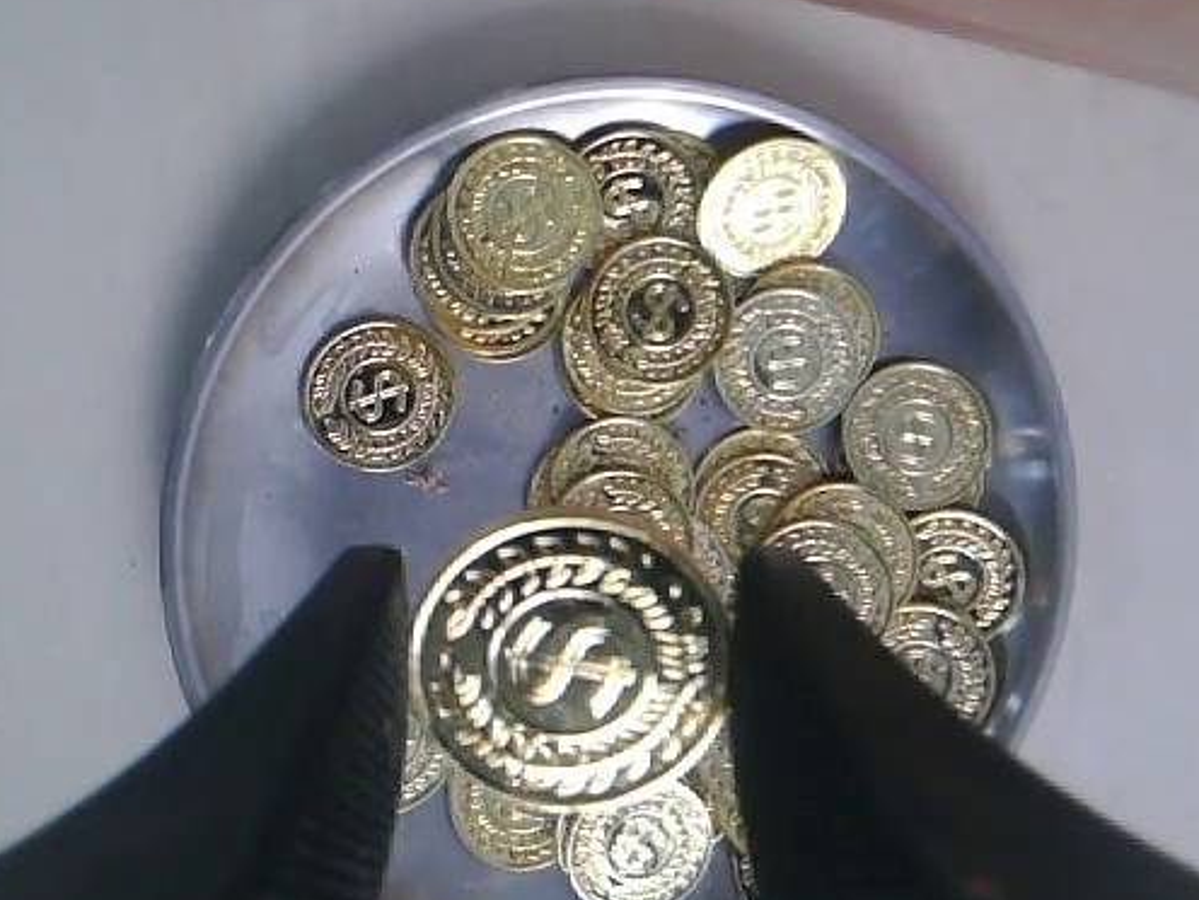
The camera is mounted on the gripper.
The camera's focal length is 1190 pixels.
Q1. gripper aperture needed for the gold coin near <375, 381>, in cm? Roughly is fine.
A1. about 3 cm

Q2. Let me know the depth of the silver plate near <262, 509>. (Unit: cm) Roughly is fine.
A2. about 26 cm

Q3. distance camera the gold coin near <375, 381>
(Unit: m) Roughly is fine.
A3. about 0.26 m

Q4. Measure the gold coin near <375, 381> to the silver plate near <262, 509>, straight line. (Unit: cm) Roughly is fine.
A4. about 4 cm

